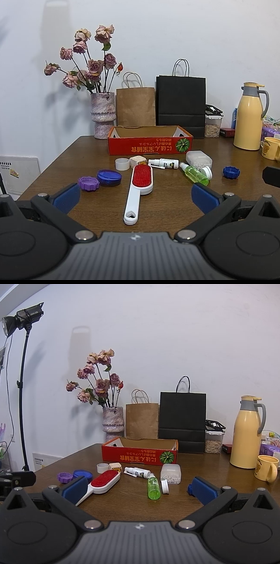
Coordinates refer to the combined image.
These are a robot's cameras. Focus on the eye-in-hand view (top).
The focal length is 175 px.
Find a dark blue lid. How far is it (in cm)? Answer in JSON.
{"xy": [109, 177], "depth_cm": 43.5}
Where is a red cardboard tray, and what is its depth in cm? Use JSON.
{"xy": [150, 146], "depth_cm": 65.4}
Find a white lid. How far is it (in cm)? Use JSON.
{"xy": [206, 172], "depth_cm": 44.2}
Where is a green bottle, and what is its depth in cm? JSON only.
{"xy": [194, 175], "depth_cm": 43.7}
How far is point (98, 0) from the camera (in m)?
0.776
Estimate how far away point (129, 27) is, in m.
0.836
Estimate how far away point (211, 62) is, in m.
0.890
